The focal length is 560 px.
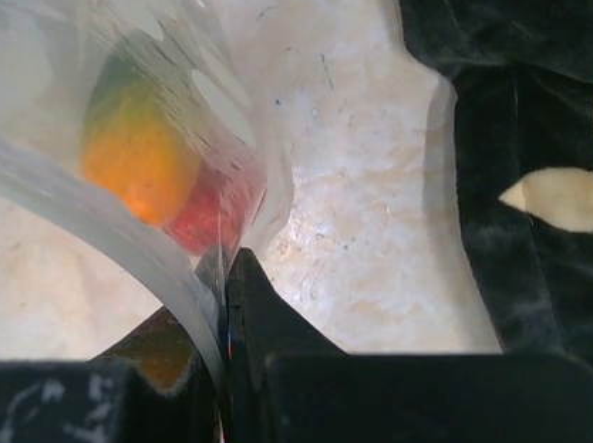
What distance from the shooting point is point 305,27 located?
1.180 ft

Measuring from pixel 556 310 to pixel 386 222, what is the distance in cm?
11.8

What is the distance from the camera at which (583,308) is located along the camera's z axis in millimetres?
357

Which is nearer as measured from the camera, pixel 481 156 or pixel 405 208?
pixel 481 156

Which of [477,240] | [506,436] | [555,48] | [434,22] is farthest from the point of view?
[477,240]

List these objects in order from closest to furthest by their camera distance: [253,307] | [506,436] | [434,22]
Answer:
[506,436] → [253,307] → [434,22]

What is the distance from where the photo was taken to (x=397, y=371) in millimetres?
35

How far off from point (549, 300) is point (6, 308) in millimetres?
342

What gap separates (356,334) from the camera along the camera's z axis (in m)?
0.401

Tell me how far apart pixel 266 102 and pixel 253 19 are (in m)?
0.055

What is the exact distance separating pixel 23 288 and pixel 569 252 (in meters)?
0.333

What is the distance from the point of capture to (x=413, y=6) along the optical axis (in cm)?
33.9

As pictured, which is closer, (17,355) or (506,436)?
(506,436)

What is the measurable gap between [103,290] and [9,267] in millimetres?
60

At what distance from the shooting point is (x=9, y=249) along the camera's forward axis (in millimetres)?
337

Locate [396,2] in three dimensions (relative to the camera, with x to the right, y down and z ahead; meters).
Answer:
(0.067, -0.148, 0.371)

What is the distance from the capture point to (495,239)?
0.361 m

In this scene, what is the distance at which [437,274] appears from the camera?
40.9 centimetres

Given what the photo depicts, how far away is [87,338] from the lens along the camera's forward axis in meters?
0.357

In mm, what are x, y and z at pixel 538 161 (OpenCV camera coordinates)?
(142, -36, 340)

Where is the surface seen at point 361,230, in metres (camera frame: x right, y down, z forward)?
(0.044, 0.006, 0.391)

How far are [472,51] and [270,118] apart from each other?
0.427 feet
